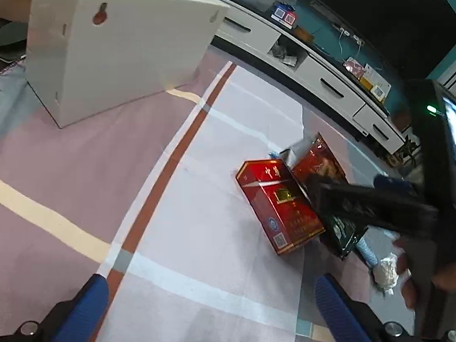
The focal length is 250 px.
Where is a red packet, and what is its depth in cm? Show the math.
Pixel: (287, 218)
Opposite edges: (255, 160), (302, 244)
Apparent span = √((302 - 255)² + (244 - 160)²) = 96 px
Real span ≈ 9.0 cm
Distance from the camera = focal length × real span / apparent span = 250 × 9.0 / 96 = 23.4 cm
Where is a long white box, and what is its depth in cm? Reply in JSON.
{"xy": [89, 64], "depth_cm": 15.1}
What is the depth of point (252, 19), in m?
1.297
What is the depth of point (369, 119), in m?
1.671
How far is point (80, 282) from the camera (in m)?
0.135
